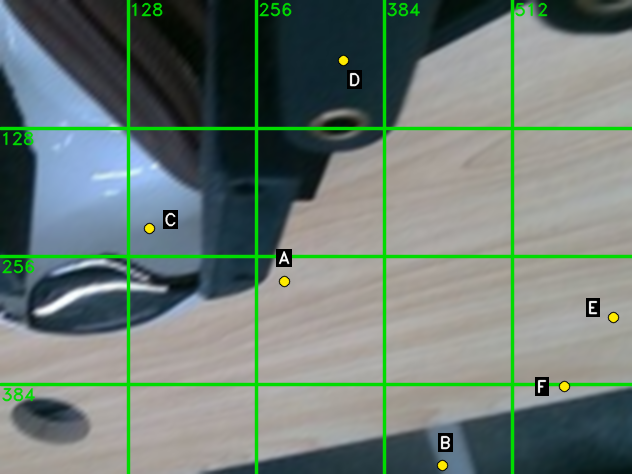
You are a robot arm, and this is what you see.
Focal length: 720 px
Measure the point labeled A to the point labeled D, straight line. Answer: 0.289 m.
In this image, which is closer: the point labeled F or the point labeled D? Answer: The point labeled D.
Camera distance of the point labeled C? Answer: 0.200 m.
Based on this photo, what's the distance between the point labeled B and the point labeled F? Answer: 1.322 m.
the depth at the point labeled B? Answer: 1.646 m.
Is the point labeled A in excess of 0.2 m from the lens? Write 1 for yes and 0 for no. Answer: 1
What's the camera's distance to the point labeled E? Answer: 0.371 m.
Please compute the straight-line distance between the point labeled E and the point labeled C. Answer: 0.257 m.
